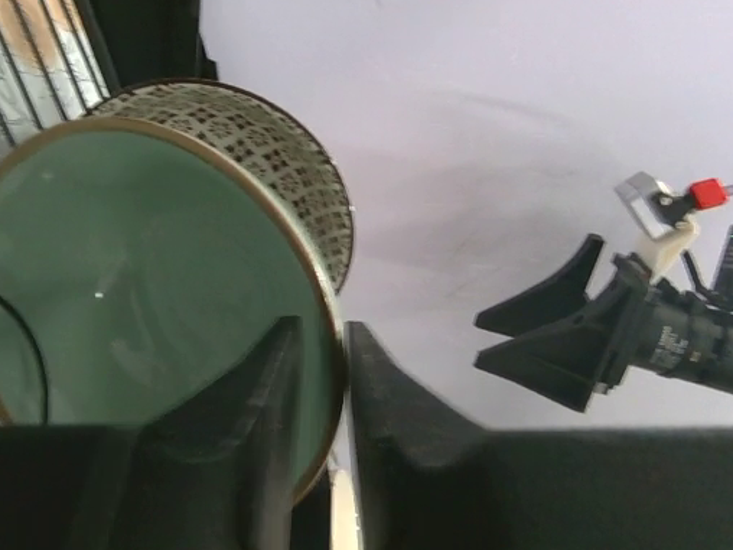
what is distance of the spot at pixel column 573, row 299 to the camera It's about 484 millimetres away.
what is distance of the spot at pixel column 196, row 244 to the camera It's about 155 millimetres away.
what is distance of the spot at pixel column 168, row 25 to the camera It's about 230 millimetres away.
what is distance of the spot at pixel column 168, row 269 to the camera It's about 161 millimetres away.
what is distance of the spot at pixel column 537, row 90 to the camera It's about 514 millimetres away.
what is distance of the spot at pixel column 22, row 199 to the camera It's about 142 millimetres away.
